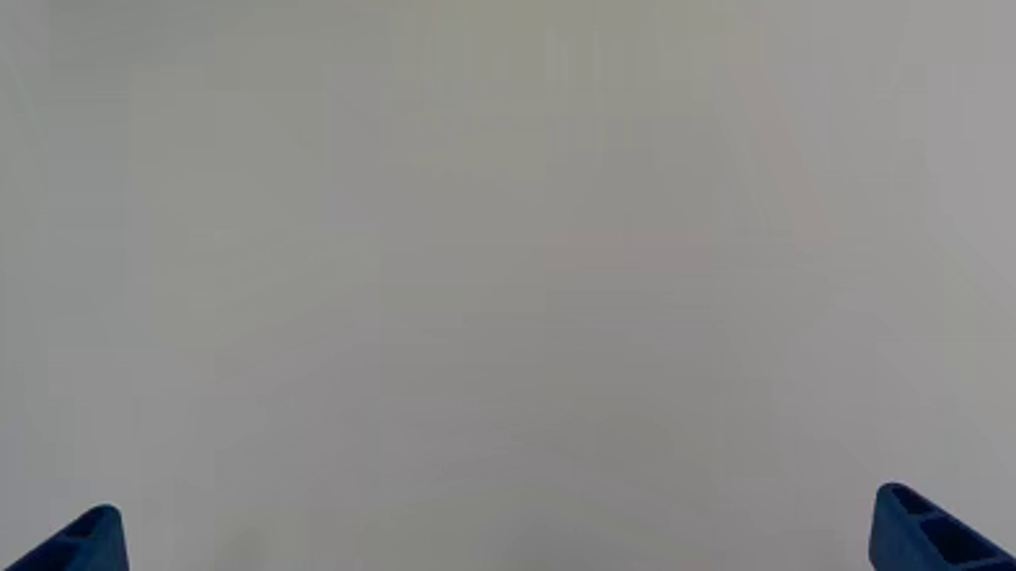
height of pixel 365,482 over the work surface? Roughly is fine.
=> Its height is 0 inches.
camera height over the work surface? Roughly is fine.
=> It's 7 inches up.
